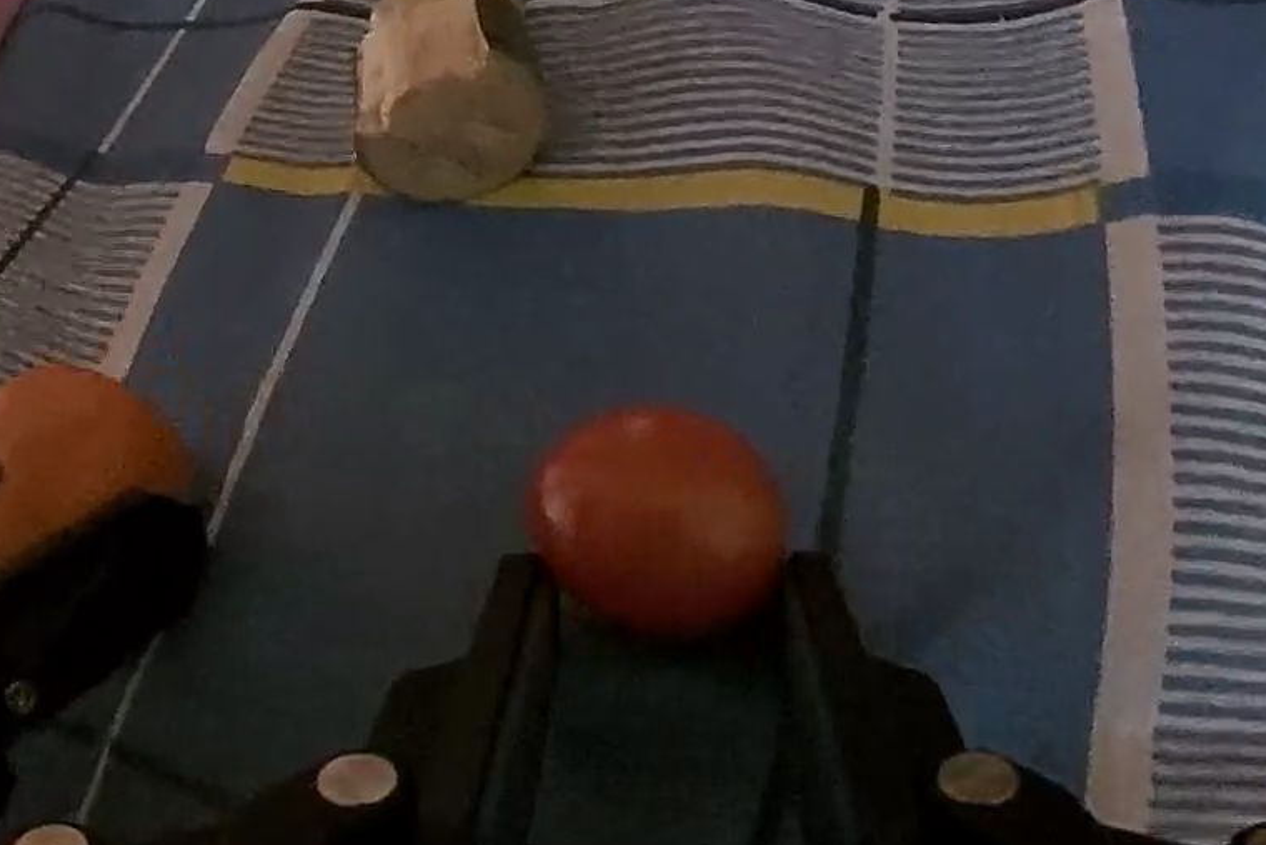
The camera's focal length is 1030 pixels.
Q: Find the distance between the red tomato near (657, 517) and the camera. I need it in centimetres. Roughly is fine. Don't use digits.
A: eleven centimetres
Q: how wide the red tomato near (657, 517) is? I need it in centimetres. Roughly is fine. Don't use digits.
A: three centimetres
